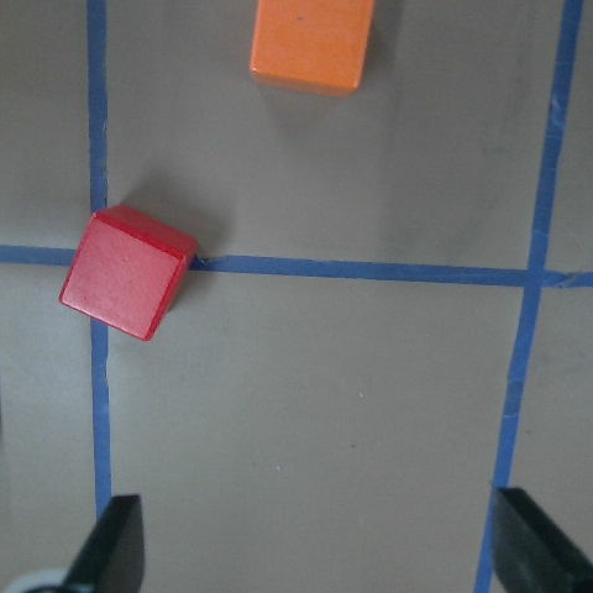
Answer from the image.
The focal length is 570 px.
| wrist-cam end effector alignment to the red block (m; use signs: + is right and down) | -0.078, -0.062 |
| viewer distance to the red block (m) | 0.275 |
